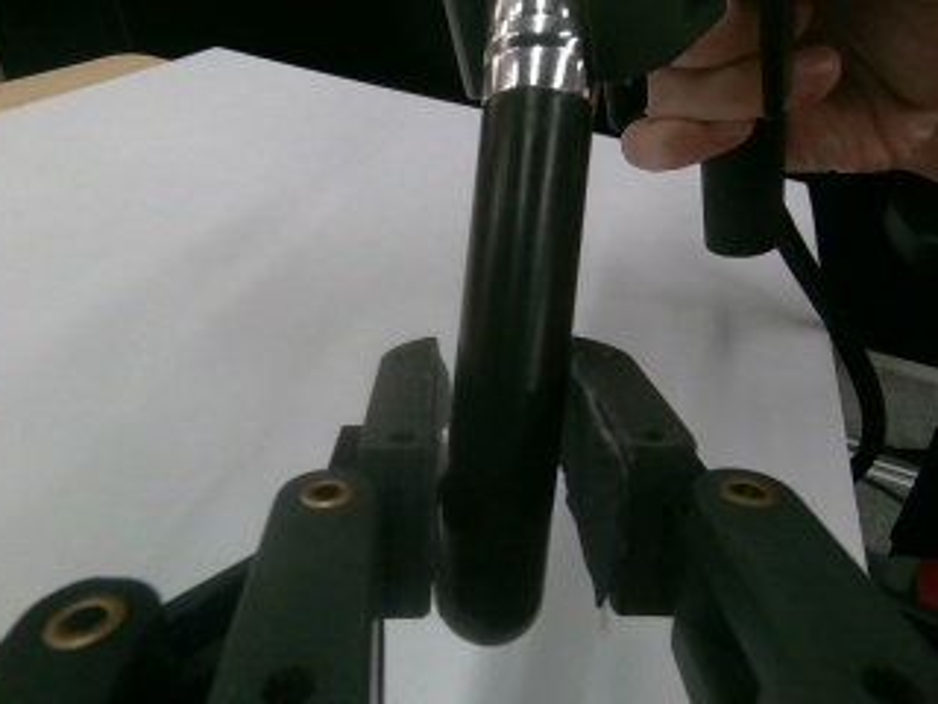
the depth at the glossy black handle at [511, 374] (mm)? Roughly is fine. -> 85 mm from the camera.
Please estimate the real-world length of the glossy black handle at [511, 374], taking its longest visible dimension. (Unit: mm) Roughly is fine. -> Roughly 74 mm.
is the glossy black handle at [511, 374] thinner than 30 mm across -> Yes.
